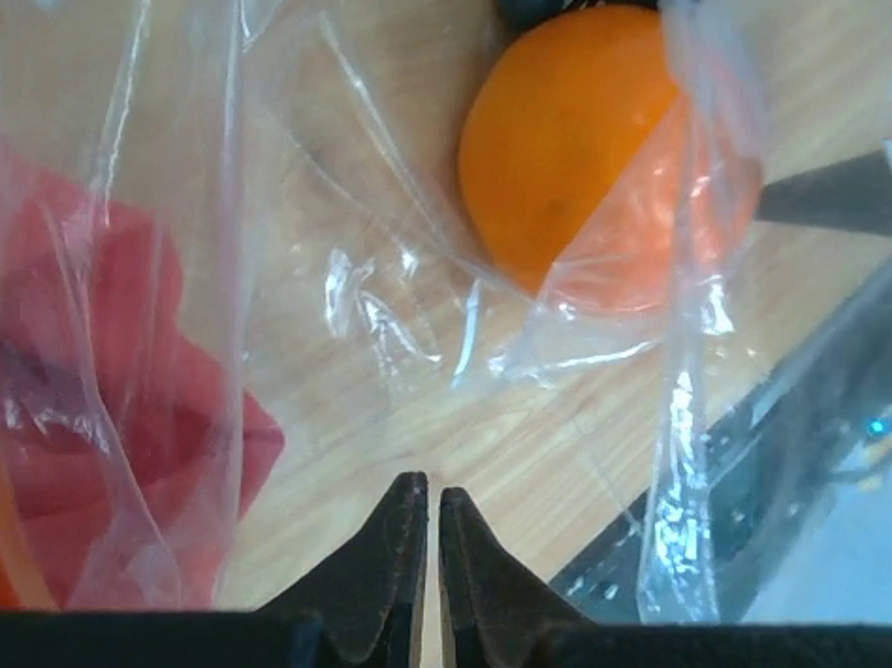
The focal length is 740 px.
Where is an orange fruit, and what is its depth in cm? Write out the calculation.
Position in the image: (565, 113)
Opposite edges: (555, 293), (591, 7)
Span in pixels = √((591 - 555)² + (293 - 7)²) = 288 px
Real span ≈ 7.3 cm
Distance = focal length · real span / span in pixels = 740 · 7.3 / 288 = 18.8 cm
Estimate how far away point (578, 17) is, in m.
0.186
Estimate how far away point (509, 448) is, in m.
0.250
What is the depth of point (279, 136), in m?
0.173
